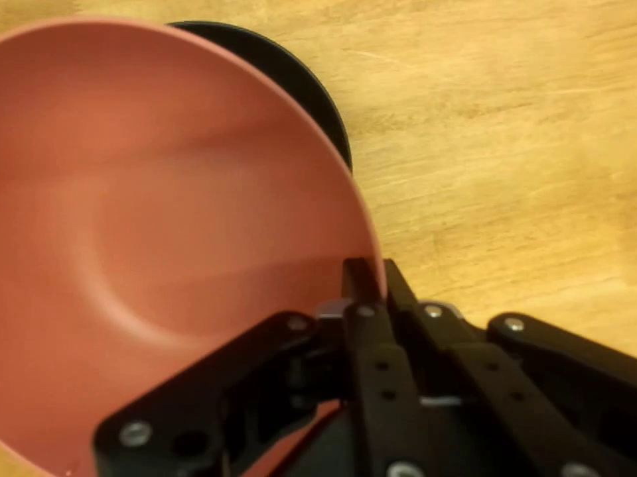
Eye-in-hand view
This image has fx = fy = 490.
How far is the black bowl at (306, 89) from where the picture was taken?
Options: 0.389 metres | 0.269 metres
0.269 metres

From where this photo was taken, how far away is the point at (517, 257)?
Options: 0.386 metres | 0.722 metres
0.386 metres

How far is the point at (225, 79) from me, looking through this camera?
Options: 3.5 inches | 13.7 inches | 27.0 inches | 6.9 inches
6.9 inches

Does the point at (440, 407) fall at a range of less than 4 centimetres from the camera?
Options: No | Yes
No

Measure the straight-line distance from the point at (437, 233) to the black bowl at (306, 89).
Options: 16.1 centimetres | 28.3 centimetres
16.1 centimetres

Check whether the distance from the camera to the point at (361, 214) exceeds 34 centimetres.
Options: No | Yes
No

